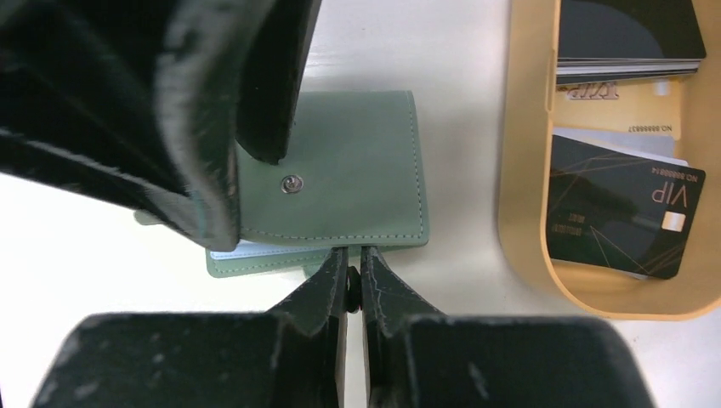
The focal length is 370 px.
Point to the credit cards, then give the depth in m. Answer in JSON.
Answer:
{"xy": [621, 213], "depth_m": 0.171}

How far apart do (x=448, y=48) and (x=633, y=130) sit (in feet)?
0.338

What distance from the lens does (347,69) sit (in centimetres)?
17.8

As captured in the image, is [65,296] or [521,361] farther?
[65,296]

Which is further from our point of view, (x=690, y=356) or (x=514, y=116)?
(x=690, y=356)

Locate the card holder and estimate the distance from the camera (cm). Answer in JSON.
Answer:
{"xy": [357, 170], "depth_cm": 14.6}

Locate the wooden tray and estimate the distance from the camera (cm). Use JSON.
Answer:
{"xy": [522, 213], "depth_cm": 15.8}

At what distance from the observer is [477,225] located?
187 mm

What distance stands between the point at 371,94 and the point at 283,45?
0.219 feet

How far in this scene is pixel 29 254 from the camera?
6.36 inches

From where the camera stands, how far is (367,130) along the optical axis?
0.152m

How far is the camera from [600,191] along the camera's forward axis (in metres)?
0.169

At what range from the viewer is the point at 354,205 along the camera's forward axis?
142 millimetres

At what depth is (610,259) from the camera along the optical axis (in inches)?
6.86

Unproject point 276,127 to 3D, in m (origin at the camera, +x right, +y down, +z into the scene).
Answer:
(-0.028, -0.027, 0.125)

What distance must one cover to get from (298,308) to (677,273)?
0.648ft

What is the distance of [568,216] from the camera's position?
168mm

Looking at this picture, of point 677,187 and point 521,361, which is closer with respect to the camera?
point 521,361

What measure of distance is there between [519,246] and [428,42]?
10.8cm

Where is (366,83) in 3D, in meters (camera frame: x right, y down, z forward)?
(0.004, -0.060, 0.180)
